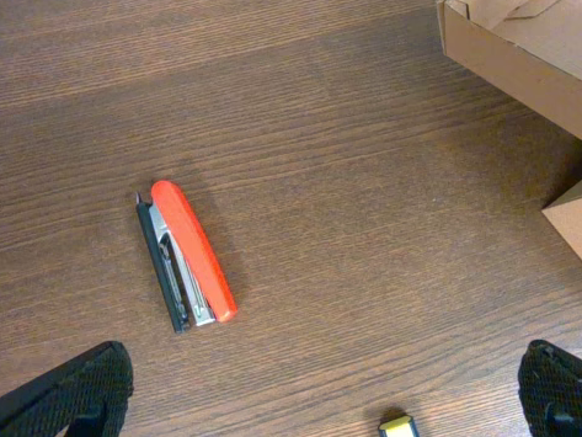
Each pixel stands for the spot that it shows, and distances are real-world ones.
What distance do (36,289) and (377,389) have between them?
252 millimetres

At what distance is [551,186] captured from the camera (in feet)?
0.893

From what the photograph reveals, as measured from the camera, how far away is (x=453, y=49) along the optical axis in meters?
0.236

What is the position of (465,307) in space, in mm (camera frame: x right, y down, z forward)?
(121, 62, 267)

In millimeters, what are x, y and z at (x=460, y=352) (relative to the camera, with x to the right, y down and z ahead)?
(116, 92, 263)

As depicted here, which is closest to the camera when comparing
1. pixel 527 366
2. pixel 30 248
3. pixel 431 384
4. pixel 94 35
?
pixel 527 366

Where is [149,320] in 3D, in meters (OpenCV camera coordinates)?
(-0.099, 0.072, 0.291)

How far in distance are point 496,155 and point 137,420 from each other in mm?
314

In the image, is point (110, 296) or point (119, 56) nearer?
point (110, 296)

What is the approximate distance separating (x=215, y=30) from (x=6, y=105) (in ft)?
0.565

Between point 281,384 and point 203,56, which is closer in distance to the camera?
point 281,384

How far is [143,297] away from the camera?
294mm

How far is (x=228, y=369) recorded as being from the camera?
279 millimetres

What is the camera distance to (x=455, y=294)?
26.9 cm

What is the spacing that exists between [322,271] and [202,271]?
3.22 inches

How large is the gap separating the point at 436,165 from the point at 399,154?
1.11 inches

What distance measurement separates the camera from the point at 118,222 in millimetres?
304

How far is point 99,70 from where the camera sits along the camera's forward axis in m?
0.326

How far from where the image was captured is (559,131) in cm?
27.8

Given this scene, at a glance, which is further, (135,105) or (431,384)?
(135,105)

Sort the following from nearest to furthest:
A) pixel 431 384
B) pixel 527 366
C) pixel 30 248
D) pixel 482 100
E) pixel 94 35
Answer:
pixel 527 366
pixel 431 384
pixel 482 100
pixel 30 248
pixel 94 35

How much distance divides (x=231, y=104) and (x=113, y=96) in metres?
0.093

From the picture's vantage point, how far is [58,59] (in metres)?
0.331
